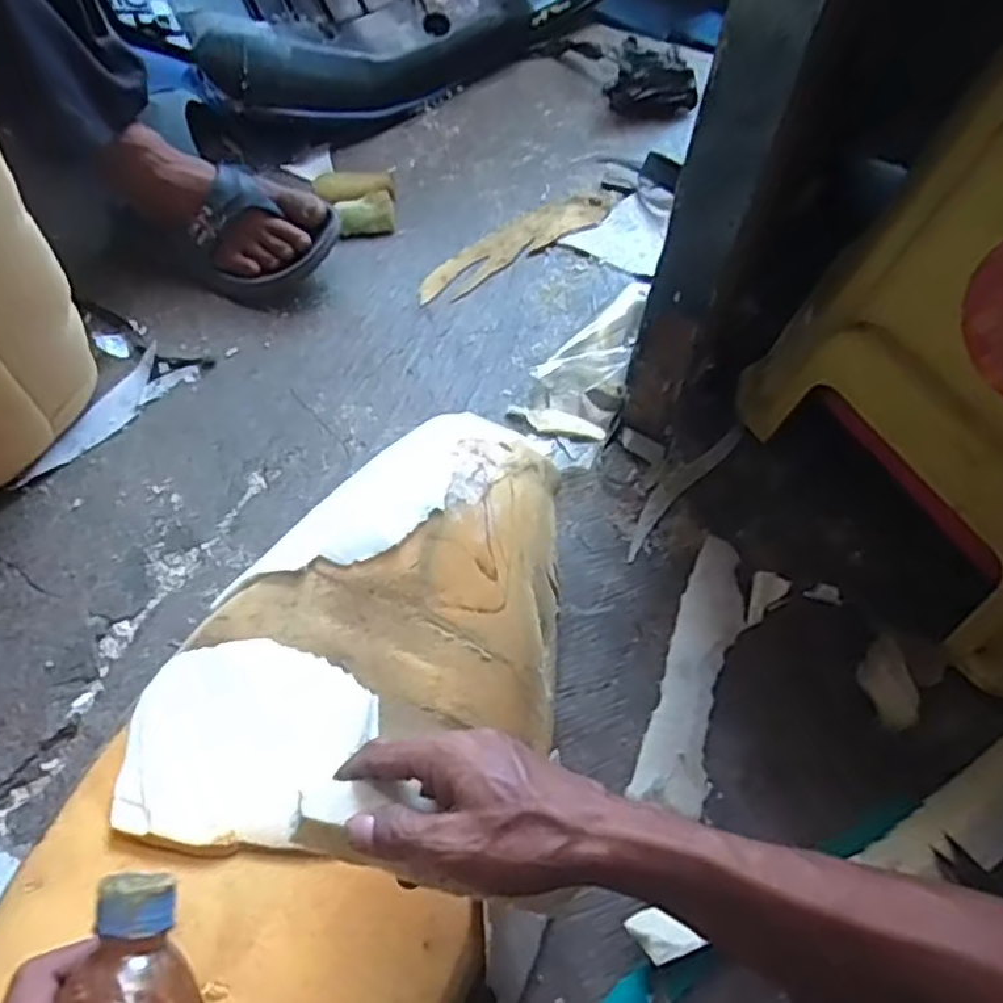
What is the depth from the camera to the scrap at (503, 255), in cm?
91.2
